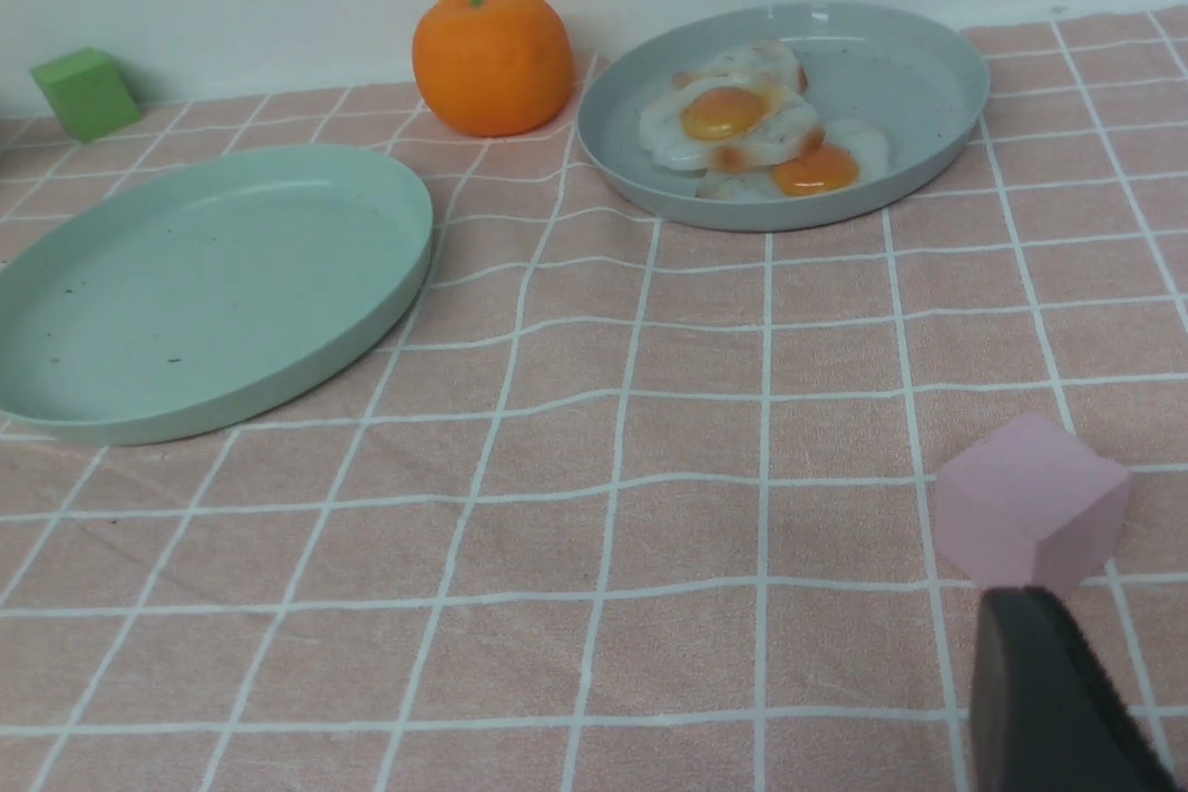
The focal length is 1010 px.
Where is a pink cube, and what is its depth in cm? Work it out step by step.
Pixel: (1033, 497)
Edge pixels: (950, 461), (1106, 561)
Span in the image = sqrt((1106 - 950)**2 + (561 - 461)**2) = 185 px
Real span ~ 5.1 cm
Distance = focal length * real span / span in the image = 1010 * 5.1 / 185 = 27.8 cm
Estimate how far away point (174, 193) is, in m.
0.474
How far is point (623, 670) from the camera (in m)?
0.273
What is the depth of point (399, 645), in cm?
28.8
